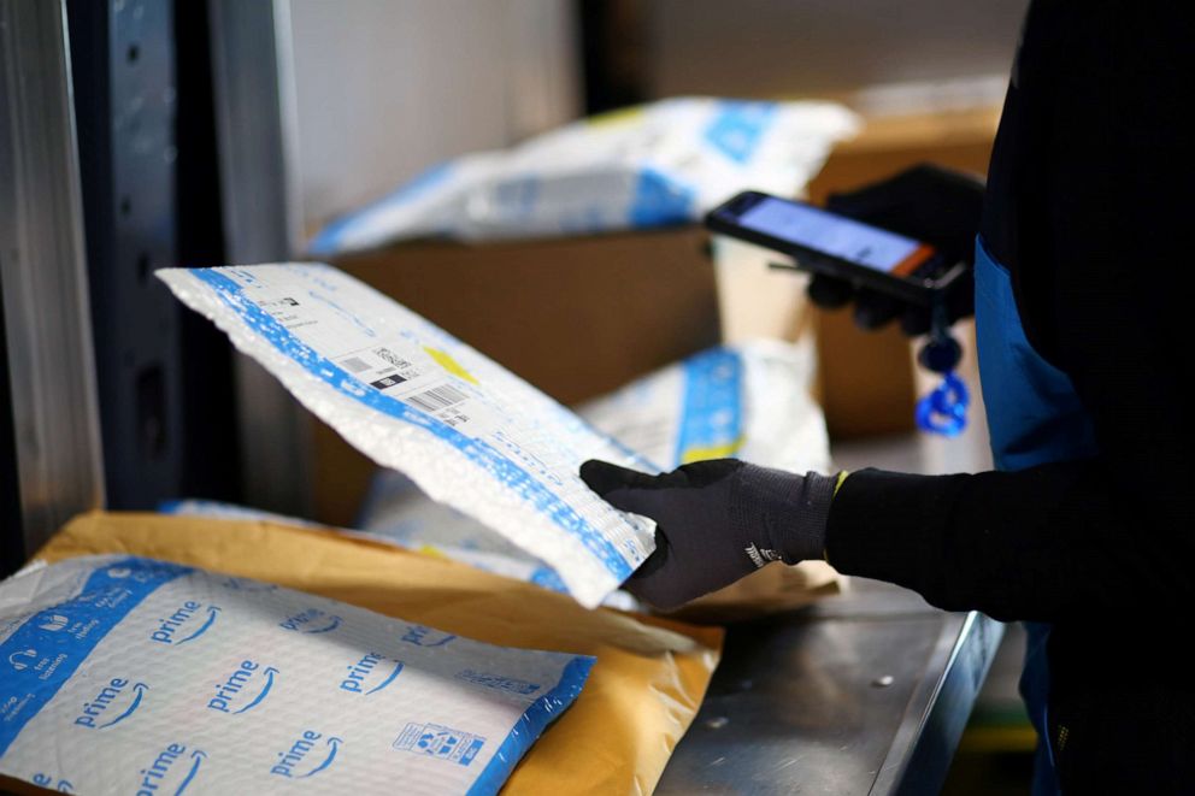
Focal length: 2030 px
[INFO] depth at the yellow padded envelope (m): 1.41
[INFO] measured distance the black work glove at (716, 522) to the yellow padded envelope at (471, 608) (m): 0.20
